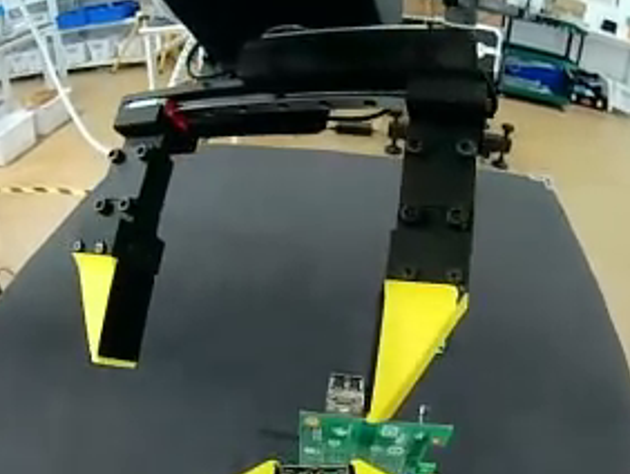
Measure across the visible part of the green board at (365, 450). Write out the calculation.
Real span: about 6.0 cm
Endpoints: (299, 443), (430, 457)
Apparent span = sqrt((430 - 299)^2 + (457 - 443)^2) = 132 px
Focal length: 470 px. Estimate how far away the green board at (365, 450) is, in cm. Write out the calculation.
Distance = focal length * real span / apparent span = 470 * 6.0 / 132 = 21.4 cm
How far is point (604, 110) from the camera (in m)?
3.38
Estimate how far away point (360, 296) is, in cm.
46.7
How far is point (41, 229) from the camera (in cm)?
186.5
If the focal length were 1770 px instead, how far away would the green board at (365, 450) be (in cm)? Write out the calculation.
Distance = focal length * real span / apparent span = 1770 * 6.0 / 132 = 80.5 cm
